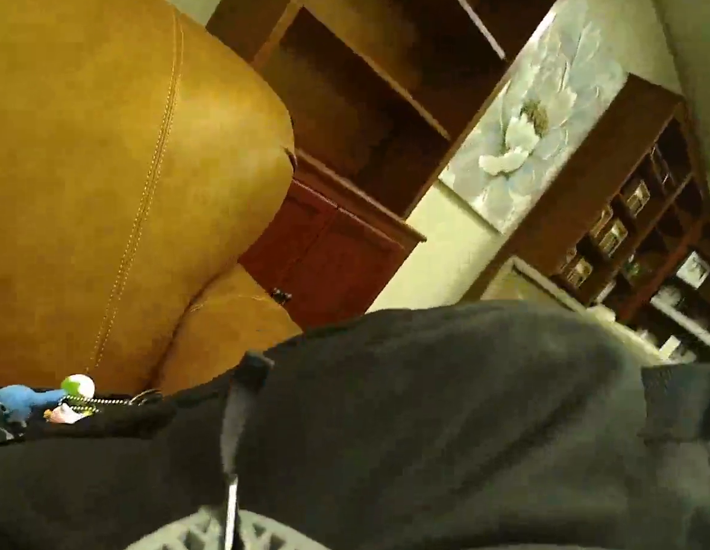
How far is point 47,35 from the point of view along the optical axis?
1.700 feet

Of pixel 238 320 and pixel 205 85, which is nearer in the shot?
pixel 205 85

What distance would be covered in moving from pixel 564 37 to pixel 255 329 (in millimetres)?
2464

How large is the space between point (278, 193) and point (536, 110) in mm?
2286

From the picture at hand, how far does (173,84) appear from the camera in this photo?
63.6 cm

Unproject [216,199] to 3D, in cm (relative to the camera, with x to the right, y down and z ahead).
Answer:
(-16.0, -9.4, 70.0)

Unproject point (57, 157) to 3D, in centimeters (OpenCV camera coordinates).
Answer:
(-27.6, -11.9, 52.8)

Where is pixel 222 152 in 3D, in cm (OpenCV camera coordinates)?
(-15.1, -15.0, 69.8)

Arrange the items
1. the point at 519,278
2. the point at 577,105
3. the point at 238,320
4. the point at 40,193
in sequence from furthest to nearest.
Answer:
the point at 577,105, the point at 519,278, the point at 238,320, the point at 40,193

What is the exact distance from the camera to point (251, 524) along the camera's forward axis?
0.11m

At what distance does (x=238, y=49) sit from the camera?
5.141 ft

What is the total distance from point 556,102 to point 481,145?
1.544 feet

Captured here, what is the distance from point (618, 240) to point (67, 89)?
11.556ft

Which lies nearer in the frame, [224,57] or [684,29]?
[224,57]

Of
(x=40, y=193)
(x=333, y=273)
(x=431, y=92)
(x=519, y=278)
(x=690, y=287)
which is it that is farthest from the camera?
(x=690, y=287)

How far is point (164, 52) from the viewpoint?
0.63 metres

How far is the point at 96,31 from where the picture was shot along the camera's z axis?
56.2cm

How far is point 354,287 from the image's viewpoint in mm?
2076

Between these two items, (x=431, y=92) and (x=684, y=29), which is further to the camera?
(x=684, y=29)

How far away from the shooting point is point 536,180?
10.360ft

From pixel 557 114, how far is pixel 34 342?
285.6 cm

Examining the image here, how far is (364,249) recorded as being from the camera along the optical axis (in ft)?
6.54

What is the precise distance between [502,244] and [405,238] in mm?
1364
